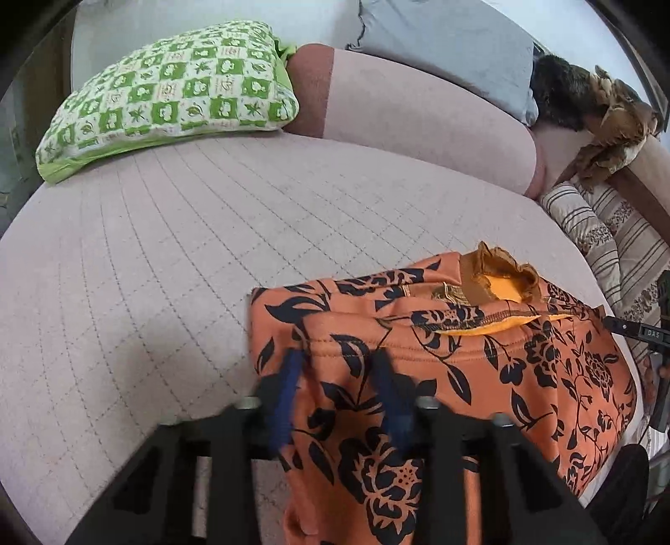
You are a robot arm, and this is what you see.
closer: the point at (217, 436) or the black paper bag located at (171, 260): Not in frame
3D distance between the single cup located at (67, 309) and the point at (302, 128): No single cup in this image
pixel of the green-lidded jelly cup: Can't see any green-lidded jelly cup
